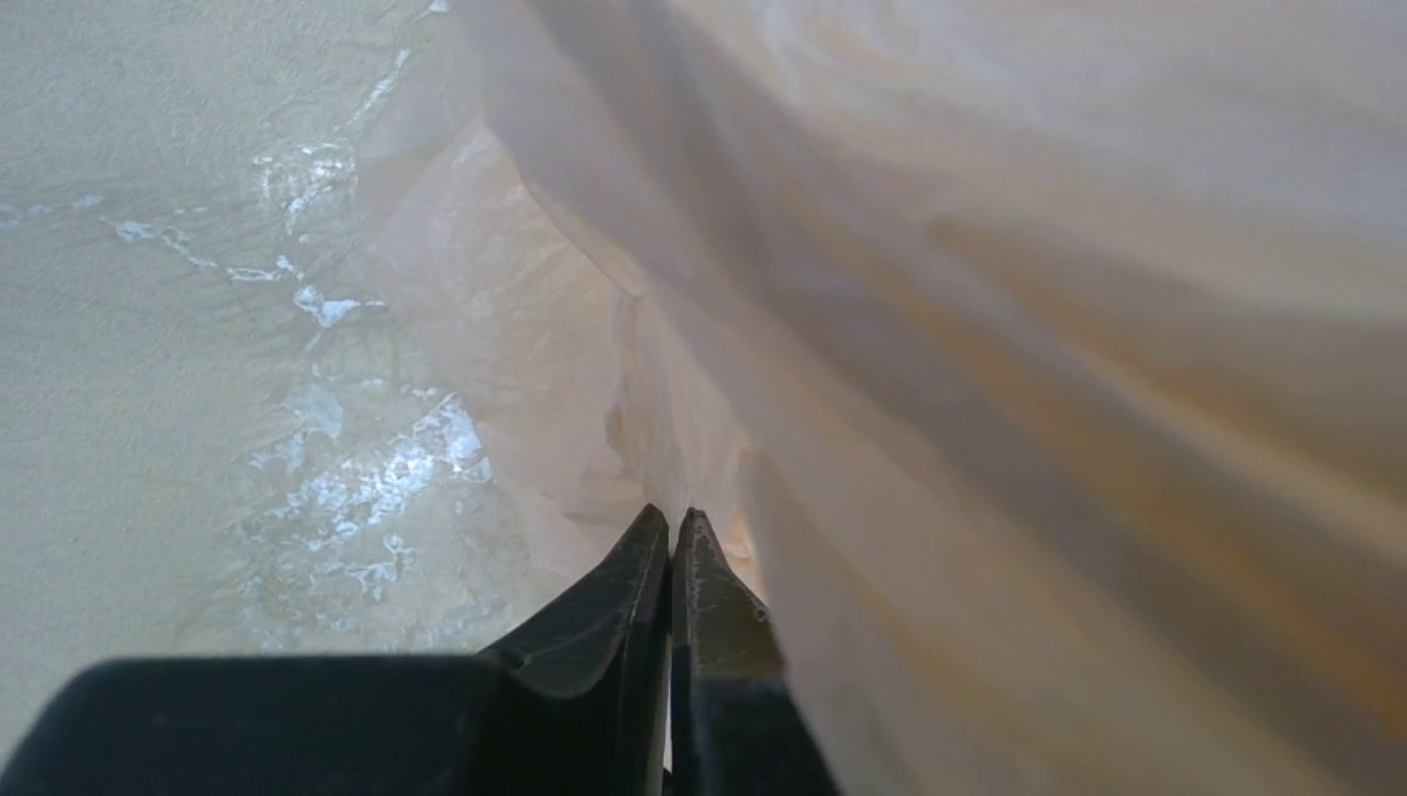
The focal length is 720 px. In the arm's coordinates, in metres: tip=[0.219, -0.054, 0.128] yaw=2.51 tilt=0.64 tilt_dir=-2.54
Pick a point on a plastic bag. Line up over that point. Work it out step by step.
Plastic bag: pixel (1004, 231)
Spot straight below the gripper: (612, 397)
Error right in the image ~ 0.130 m
Error up in the image ~ 0.059 m
Image right, in the arm's axes = (cos(yaw), sin(yaw)) = (cos(2.51), sin(2.51)) = (-0.807, 0.590)
Image up, in the arm's axes = (-sin(yaw), cos(yaw)) = (-0.590, -0.807)
Move = error right * image right + error up * image up = 0.130 * (-0.807, 0.590) + 0.059 * (-0.590, -0.807) = (-0.140, 0.029) m
Target = tip + move = (0.219, -0.054) + (-0.140, 0.029) = (0.079, -0.025) m
Distance to move = sqrt((-0.140)**2 + 0.029**2) = 0.143 m
Lined up before moving (within 0.02 m)? 0.143 >= 0.02, so no
